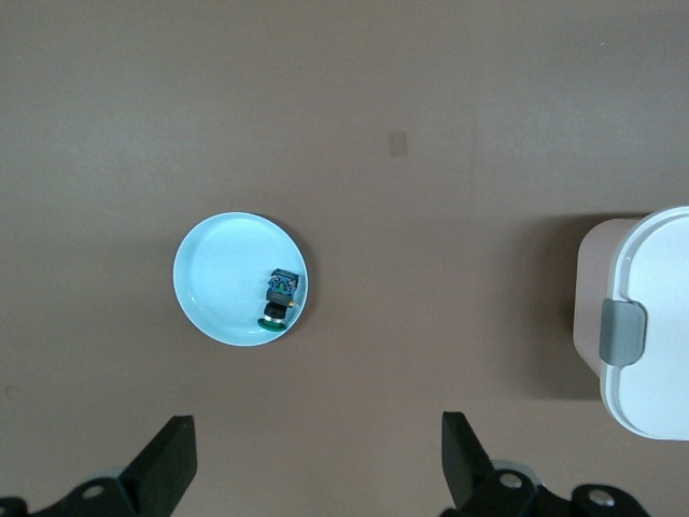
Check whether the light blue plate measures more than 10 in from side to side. no
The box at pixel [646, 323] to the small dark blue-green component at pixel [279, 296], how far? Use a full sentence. The distance separating the box and the small dark blue-green component is roughly 16.0 in.
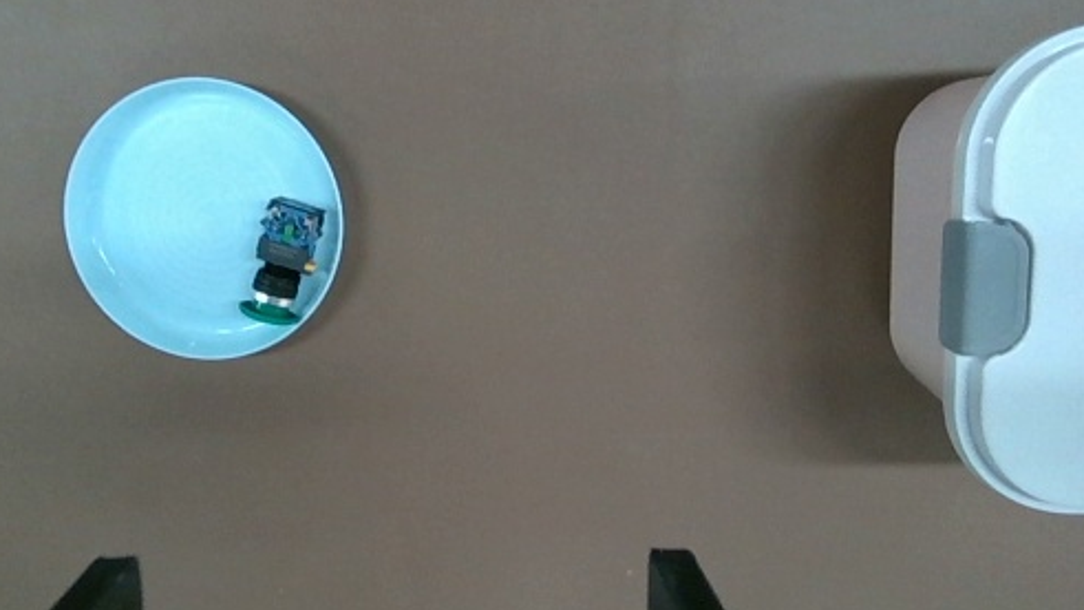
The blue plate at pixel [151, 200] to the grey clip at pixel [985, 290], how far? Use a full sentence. The distance separating the blue plate and the grey clip is roughly 19.1 in.
